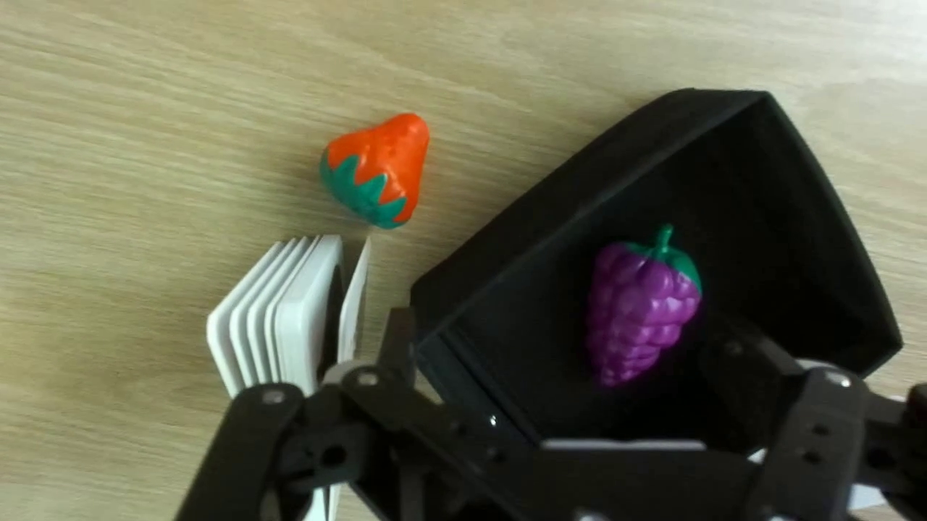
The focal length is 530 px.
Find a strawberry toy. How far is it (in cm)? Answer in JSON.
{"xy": [371, 163], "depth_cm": 20.4}
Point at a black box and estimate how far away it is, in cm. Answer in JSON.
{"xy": [703, 165], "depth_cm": 25.8}
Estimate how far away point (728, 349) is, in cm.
14.6
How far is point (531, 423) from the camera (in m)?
0.295
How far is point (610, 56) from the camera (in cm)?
24.1
